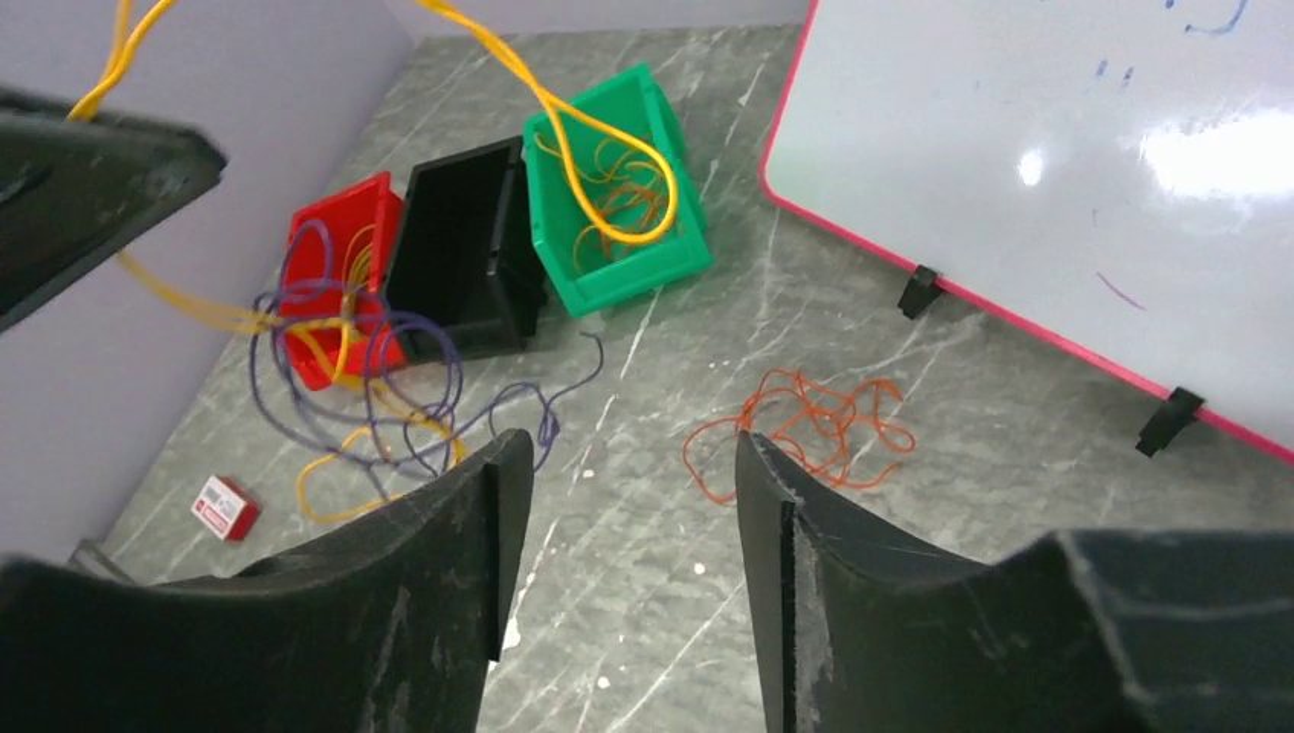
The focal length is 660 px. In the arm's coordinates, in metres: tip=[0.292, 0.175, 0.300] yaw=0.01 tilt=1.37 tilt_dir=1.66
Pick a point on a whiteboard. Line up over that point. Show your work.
Whiteboard: pixel (1039, 144)
Where the gripper would land: (833, 609)
Gap right in the picture ≈ 0.156 m
Gap up in the picture ≈ 0.227 m
Picture right, in the arm's axes = (cos(yaw), sin(yaw)) = (cos(0.01), sin(0.01)) = (1.000, 0.010)
Picture up, in the arm's axes = (-sin(yaw), cos(yaw)) = (-0.010, 1.000)
Move = gap right * picture right + gap up * picture up = 0.156 * (1.000, 0.010) + 0.227 * (-0.010, 1.000) = (0.154, 0.229) m
New position = tip + move = (0.292, 0.175) + (0.154, 0.229) = (0.446, 0.404) m
Length of the move = sqrt(0.154^2 + 0.229^2) = 0.276 m
Lined up already (within 0.02 m)? 0.276 >= 0.02, so no
